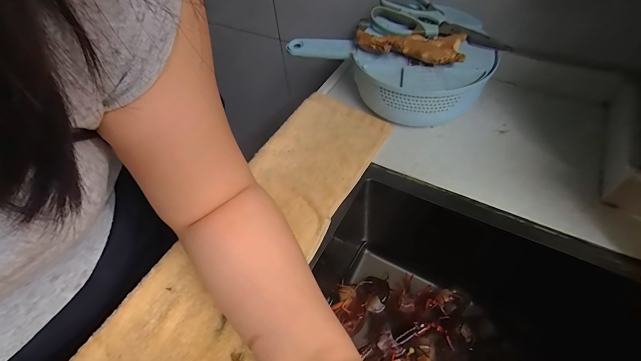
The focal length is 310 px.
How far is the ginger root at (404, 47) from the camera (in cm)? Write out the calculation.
Opposite edges: (355, 42), (459, 47)
Real size ≈ 14.3 cm
Size in the image = √((459 − 355)² + (47 − 42)²) = 104 px
Distance = focal length × real size / size in the image = 310 × 14.3 / 104 = 42.6 cm
